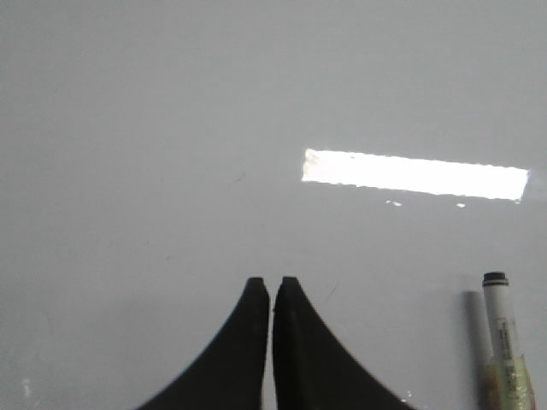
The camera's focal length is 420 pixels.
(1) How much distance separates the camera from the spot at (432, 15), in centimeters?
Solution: 37.8
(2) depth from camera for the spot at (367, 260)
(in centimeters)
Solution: 28.4
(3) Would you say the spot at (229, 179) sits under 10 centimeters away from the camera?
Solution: no
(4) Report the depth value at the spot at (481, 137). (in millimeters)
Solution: 332
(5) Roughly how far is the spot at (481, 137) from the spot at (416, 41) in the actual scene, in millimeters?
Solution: 101
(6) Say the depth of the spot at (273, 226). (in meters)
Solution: 0.288
